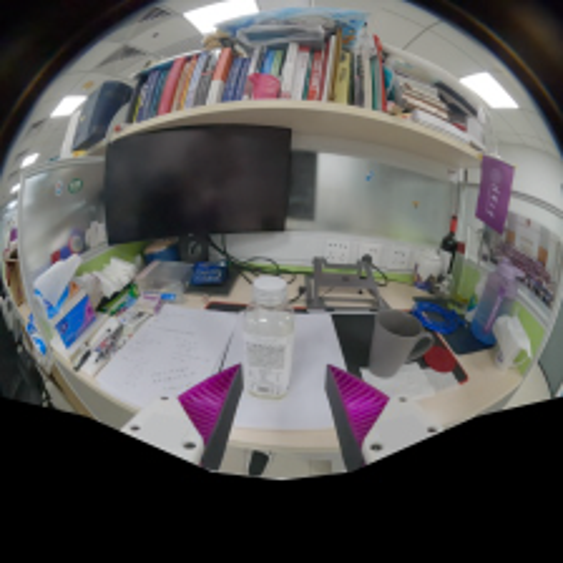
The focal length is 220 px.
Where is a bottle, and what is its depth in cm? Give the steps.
Pixel: (267, 325)
Opposite edges: (245, 338), (292, 338)
Span in pixels = 292 - 245 = 47 px
Real span ≈ 5.4 cm
Distance = focal length · real span / span in pixels = 220 · 5.4 / 47 = 25.3 cm
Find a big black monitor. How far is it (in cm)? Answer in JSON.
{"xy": [209, 179], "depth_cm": 52.6}
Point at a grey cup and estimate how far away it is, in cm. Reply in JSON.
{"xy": [398, 338], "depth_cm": 27.7}
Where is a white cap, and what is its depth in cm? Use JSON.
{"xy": [267, 290], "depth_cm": 22.4}
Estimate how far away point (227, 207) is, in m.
0.57
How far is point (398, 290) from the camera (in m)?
0.66
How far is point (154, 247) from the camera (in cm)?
64.4
